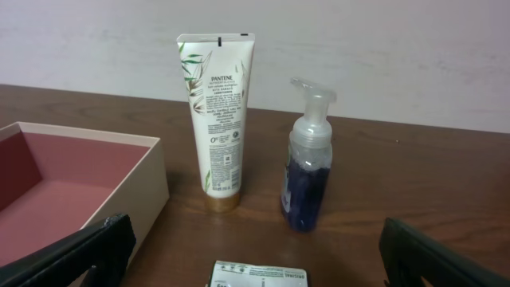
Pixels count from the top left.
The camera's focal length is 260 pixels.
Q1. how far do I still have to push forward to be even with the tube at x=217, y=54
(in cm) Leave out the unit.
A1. 17.8

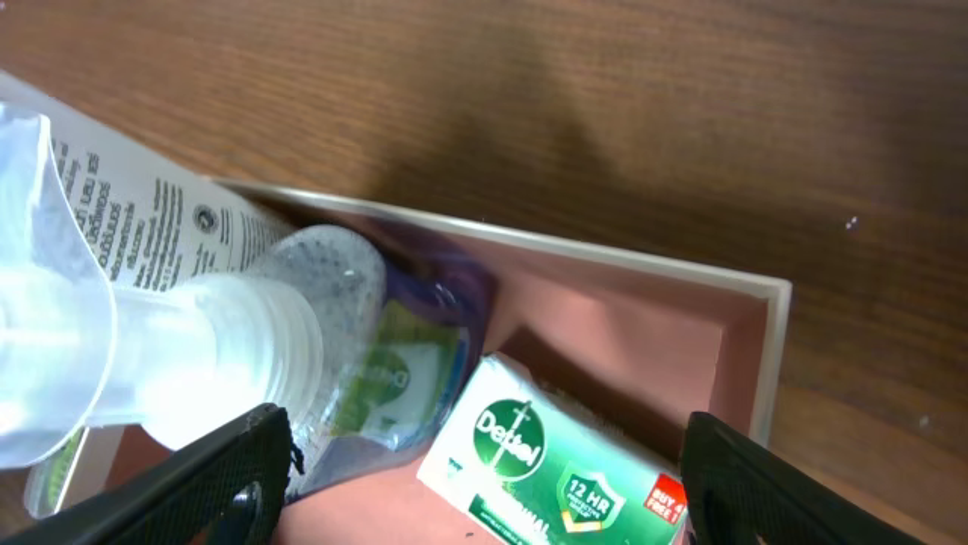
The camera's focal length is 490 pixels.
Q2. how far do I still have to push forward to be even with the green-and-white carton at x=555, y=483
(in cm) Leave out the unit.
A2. 5.1

